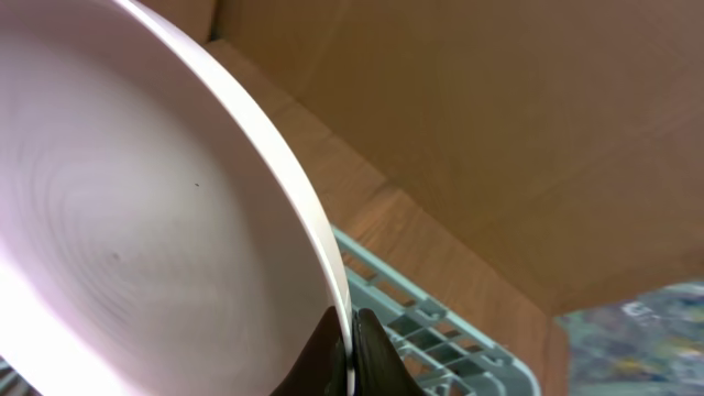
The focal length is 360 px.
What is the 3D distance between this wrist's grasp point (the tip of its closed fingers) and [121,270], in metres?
0.085

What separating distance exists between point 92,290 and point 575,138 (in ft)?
1.640

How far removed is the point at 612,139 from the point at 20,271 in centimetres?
53.3

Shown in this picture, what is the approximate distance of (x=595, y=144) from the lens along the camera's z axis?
434mm

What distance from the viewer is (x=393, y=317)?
411mm

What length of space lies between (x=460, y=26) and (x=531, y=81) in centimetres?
11.0

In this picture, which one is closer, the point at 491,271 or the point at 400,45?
the point at 400,45

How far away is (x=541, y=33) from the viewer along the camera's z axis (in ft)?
1.307

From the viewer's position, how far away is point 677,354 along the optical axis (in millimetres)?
547

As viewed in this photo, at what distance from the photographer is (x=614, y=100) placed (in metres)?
0.401

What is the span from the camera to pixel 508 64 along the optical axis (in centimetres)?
43.2

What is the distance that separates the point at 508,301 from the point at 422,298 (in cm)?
28.9

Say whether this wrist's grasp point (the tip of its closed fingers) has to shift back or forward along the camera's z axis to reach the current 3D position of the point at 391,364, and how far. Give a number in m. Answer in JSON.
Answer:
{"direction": "back", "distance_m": 0.032}

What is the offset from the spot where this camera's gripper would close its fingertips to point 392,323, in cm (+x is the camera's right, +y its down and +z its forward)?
(5.1, 11.6, 32.7)

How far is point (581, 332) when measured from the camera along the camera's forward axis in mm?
610

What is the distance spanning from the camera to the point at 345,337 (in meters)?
0.077

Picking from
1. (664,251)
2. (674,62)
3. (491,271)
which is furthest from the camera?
(491,271)

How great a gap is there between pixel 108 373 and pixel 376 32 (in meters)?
0.476

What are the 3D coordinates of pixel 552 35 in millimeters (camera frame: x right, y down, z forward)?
(227, -179, 395)

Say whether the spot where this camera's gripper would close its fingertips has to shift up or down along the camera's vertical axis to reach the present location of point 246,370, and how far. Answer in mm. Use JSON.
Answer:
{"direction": "down", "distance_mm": 26}

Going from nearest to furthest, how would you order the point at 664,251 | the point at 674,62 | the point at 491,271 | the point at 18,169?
the point at 18,169 < the point at 674,62 < the point at 664,251 < the point at 491,271

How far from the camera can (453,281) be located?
0.556 meters

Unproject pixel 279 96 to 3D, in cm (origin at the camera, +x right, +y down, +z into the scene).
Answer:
(-11.7, -17.0, 60.6)

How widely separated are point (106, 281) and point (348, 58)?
0.475 m

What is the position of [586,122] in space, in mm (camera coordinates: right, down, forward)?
(286, -88, 425)

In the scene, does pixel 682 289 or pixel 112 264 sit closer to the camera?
pixel 112 264

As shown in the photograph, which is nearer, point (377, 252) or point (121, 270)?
point (121, 270)
